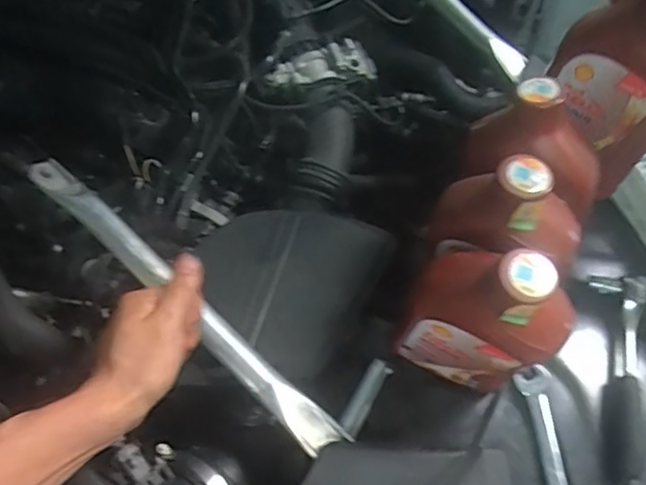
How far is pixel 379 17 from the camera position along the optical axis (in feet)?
2.929

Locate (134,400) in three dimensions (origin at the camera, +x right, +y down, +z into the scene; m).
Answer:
(-0.140, 0.117, 0.446)

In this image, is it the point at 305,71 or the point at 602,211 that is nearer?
the point at 602,211

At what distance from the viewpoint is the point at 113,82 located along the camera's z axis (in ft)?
2.433

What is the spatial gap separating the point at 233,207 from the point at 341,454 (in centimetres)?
37.3

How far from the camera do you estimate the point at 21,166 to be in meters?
0.739

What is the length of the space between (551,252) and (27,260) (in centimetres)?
56.5

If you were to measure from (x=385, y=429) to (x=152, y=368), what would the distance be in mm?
234

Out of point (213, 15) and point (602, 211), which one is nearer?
point (602, 211)

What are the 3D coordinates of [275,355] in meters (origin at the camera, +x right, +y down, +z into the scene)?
(-0.047, 0.112, 0.594)

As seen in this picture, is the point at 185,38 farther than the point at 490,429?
Yes

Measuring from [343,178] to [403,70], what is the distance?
307mm

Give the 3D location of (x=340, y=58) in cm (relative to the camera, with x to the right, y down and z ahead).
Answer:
(2.3, -24.4, 79.5)

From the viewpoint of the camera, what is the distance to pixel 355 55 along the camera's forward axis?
80.4cm

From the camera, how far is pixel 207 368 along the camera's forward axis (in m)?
0.579

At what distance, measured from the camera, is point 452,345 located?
47.8 cm

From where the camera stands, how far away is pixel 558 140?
49.4cm

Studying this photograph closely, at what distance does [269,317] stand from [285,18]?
1.447ft

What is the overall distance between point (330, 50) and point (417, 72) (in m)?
0.232

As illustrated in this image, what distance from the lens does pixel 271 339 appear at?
60.1 cm

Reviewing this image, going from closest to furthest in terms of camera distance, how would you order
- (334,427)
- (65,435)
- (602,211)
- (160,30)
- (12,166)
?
(65,435) → (334,427) → (602,211) → (12,166) → (160,30)

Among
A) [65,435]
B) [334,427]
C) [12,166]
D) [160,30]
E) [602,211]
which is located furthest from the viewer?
[160,30]

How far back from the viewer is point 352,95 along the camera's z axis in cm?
78.9
